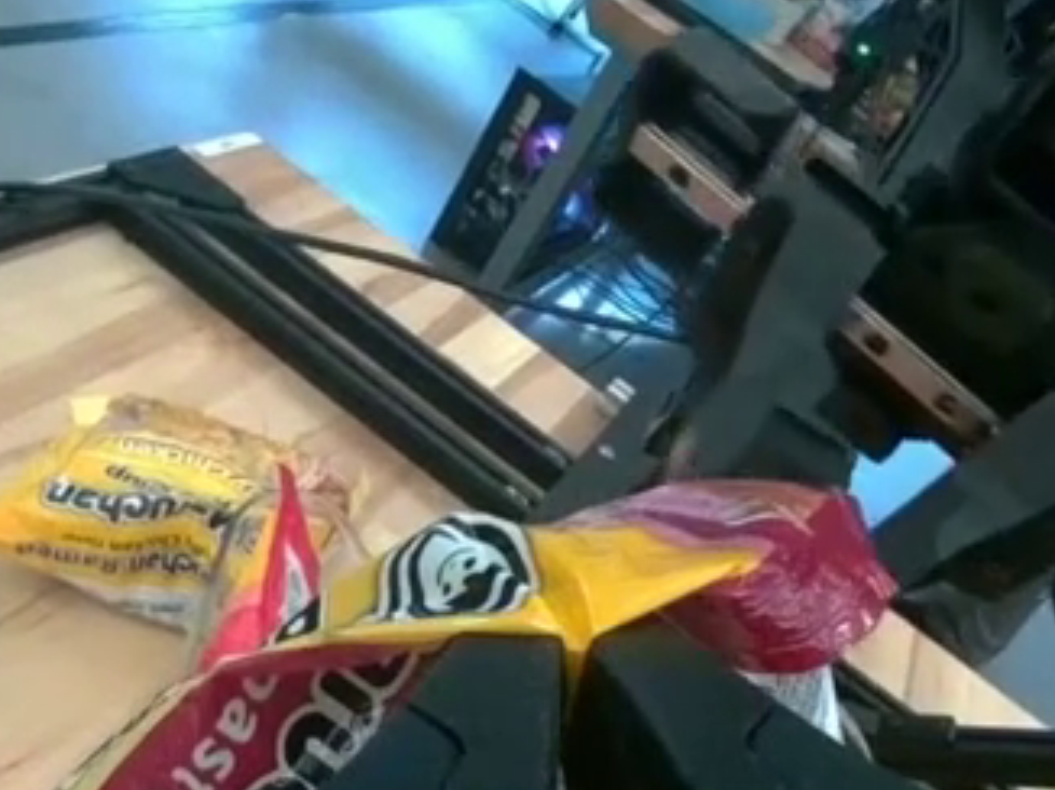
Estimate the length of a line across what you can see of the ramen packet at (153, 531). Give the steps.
Real size ≈ 9.3 cm
Endpoints: (117, 608), (209, 415)
Apparent size = √((209 - 117)² + (608 - 415)²) = 214 px
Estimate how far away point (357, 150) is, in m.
2.826
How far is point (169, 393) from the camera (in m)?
0.525
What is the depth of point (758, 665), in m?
0.109
